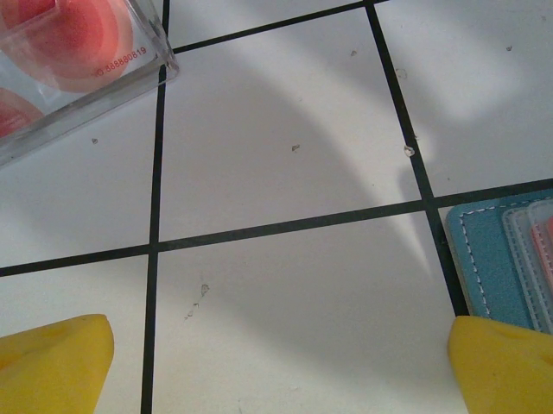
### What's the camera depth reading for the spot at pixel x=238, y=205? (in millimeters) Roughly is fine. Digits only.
128

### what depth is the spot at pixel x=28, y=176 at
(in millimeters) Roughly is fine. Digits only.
156

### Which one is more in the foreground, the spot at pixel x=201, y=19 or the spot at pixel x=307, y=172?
spot at pixel x=307, y=172

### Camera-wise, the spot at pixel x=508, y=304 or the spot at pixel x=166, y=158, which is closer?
spot at pixel x=508, y=304

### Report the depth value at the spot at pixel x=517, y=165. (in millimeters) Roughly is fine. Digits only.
112

